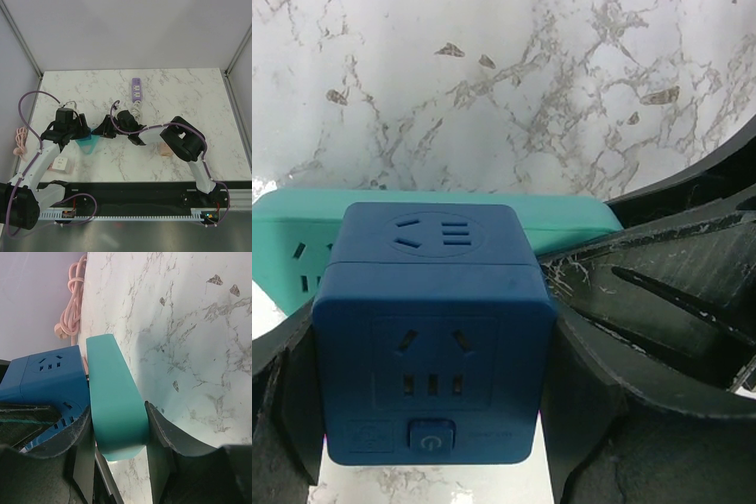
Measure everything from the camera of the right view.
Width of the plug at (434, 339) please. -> around 5.7 cm
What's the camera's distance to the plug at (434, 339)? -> around 11.3 cm
